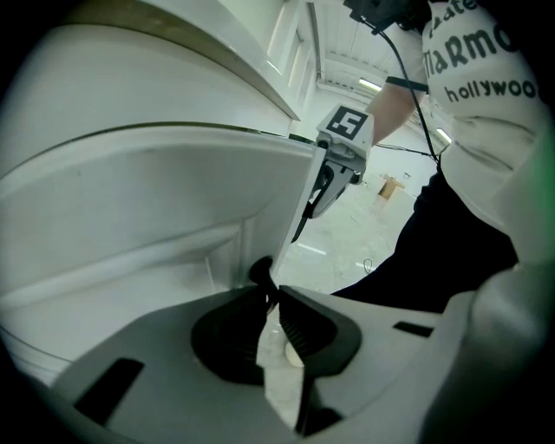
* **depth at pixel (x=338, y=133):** 16cm.
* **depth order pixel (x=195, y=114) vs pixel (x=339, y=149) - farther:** Pixel (x=339, y=149).
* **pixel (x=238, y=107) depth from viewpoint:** 20cm.
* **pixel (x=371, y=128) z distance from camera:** 13cm.
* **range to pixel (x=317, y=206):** 19cm.
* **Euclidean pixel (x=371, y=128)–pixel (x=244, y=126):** 25cm.
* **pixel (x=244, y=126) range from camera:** 26cm.
